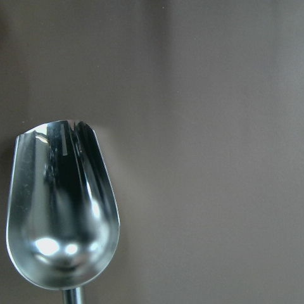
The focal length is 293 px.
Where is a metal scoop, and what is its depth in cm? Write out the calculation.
Position in the image: (63, 222)
Edge pixels: (59, 290), (70, 120)
Span in the image = sqrt((70 - 59)^2 + (290 - 120)^2) = 170 px
True span: about 14.9 cm
Distance = focal length * true span / span in the image = 293 * 14.9 / 170 = 25.7 cm
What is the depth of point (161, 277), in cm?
30.1
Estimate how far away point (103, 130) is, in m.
0.28
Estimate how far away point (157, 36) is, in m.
0.28
